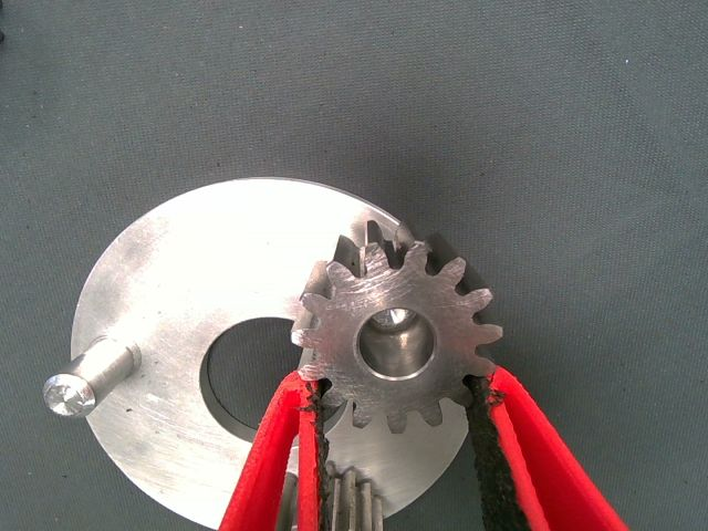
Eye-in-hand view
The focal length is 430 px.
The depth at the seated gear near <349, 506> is 0.138 m.
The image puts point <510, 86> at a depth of 0.124 m.
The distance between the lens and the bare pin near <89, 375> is 0.119 m.
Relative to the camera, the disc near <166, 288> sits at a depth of 0.133 m.
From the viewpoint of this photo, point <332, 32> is 0.120 m away.
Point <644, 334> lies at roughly 0.146 m from the camera.
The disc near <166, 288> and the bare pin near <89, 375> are 0.032 m apart.
